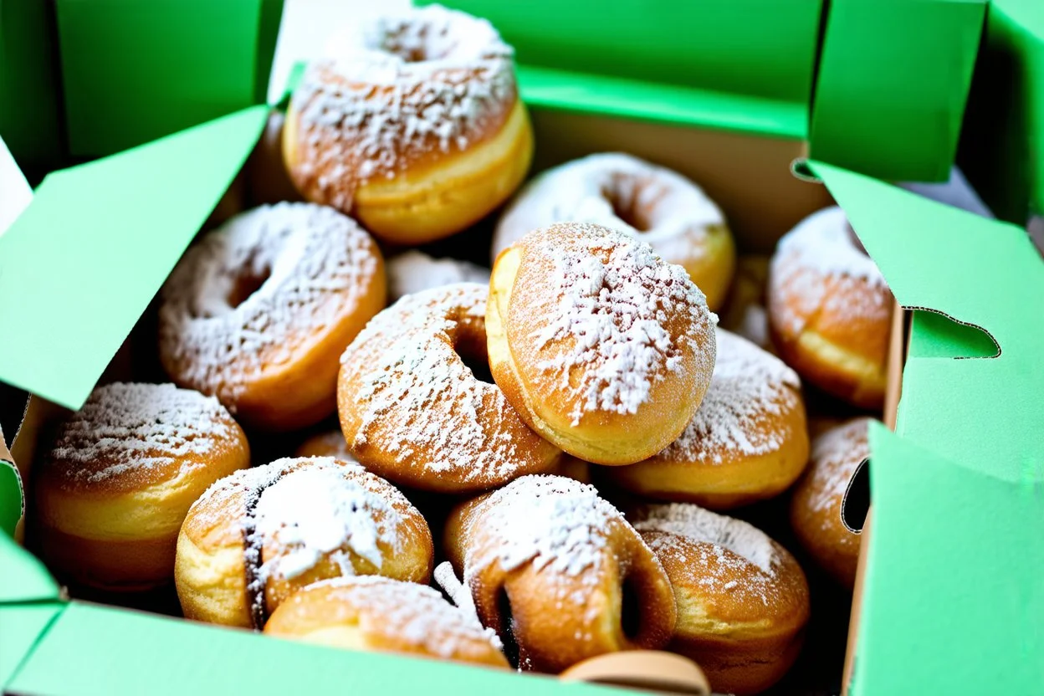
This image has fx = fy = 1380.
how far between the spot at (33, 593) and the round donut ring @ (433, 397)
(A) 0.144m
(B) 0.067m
(A) 0.144m
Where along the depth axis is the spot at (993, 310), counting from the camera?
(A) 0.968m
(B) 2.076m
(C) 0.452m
(C) 0.452m
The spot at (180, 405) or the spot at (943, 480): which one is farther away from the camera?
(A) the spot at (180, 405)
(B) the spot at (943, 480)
(A) the spot at (180, 405)
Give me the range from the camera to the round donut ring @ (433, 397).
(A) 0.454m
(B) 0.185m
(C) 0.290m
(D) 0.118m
(A) 0.454m
